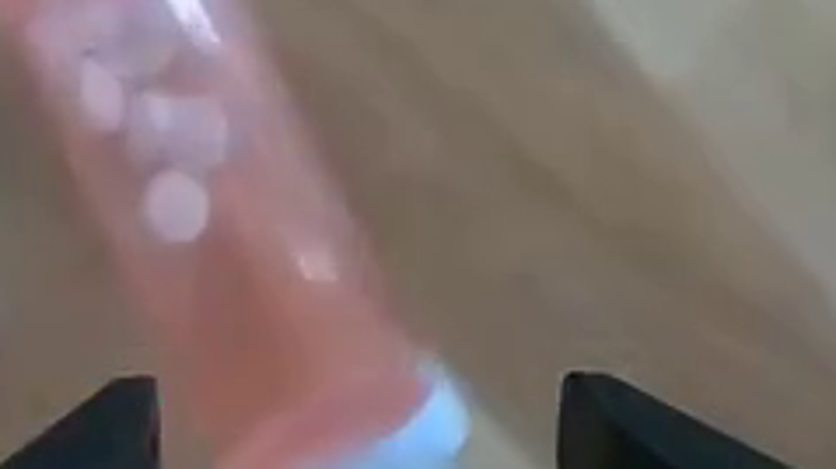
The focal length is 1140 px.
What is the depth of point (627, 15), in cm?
13.8
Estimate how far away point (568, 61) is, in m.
0.137
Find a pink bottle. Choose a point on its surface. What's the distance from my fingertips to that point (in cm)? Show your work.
Where the fingertips would meet: at (382, 422), depth: about 10.9 cm
Pink bottle: at (306, 386), depth: about 12.7 cm
Ahead = object depth - fingertip depth = 12.7 - 10.9 = 1.8 cm
Right of the fingertips: about -0.7 cm
Down from the fingertips: about -0.1 cm
Straight-line distance = sqrt(ahead^2 + right^2 + down^2) = sqrt(1.8^2 + (-0.7)^2 + (-0.1)^2) = 1.9 cm
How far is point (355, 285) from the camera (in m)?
0.132
